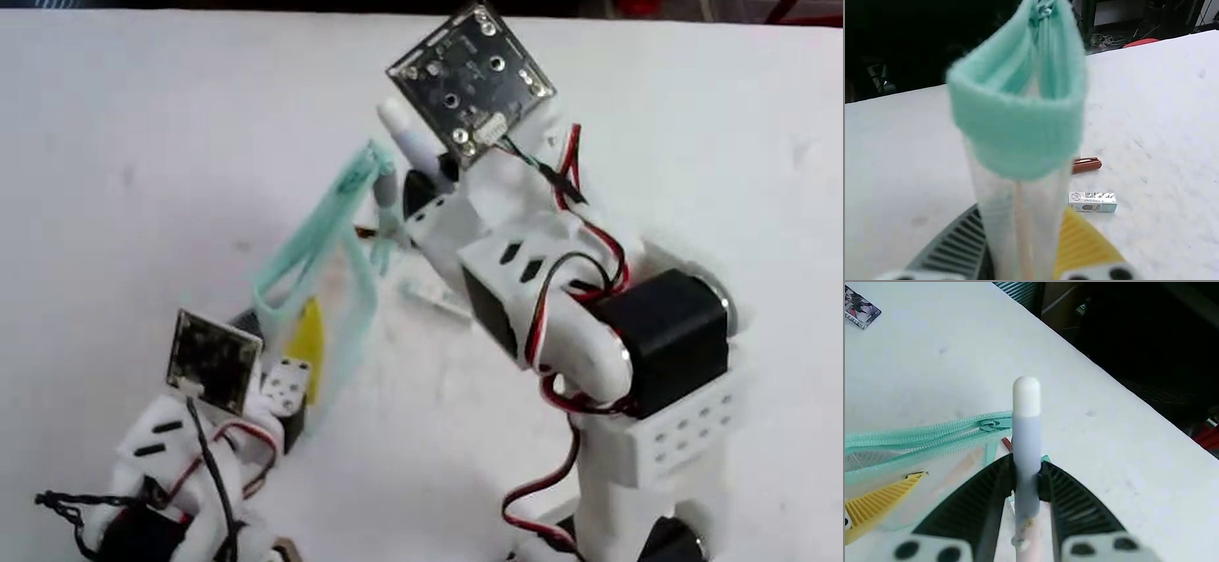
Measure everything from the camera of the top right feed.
Input: Work out how far the small box at pixel <1092, 202> is from the camera's viewpoint.
Output: Roughly 28.3 cm.
Input: Work out how far the brown pen at pixel <1086, 165> is from the camera's viewpoint.
Output: Roughly 33.0 cm.
Input: Work out how far point <1179, 181> is from the camera's viewpoint.
Output: Roughly 31.7 cm.
Input: Work out how far point <883, 165> is from the camera's viewpoint.
Output: Roughly 34.6 cm.
Input: Work out how far point <1107, 253> is from the camera's viewpoint.
Output: Roughly 11.1 cm.
Input: Work out how far point <1142, 108> is from the camera's viewpoint.
Output: Roughly 42.5 cm.
Input: distance from camera to point <911, 137>?
Output: Roughly 38.5 cm.
Input: What distance is point <1207, 220> from the camera at?
Output: Roughly 27.7 cm.
